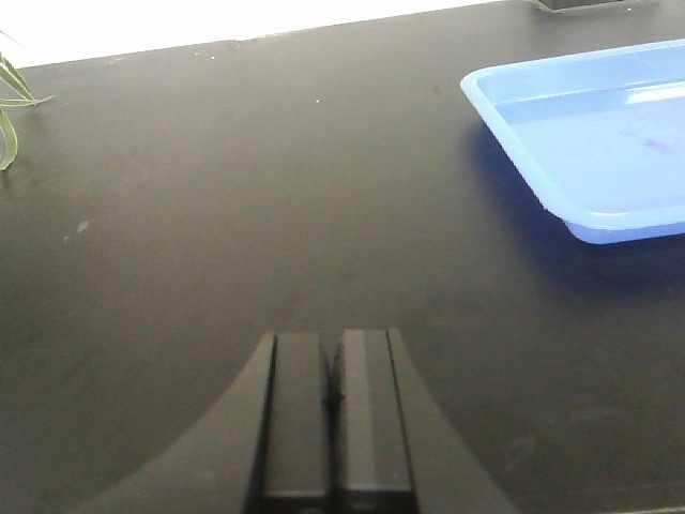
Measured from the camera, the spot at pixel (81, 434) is 26.1 cm away.
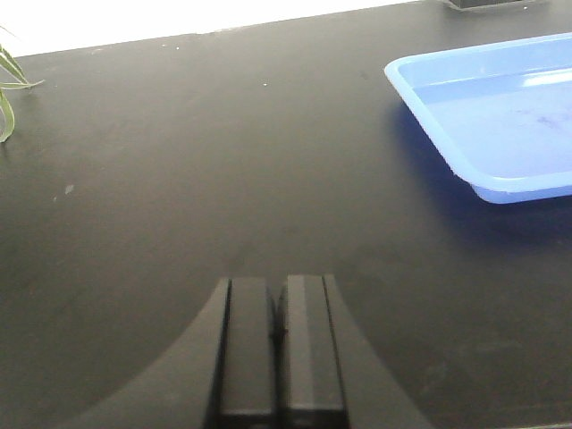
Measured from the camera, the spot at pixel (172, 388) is 7.1 cm away.
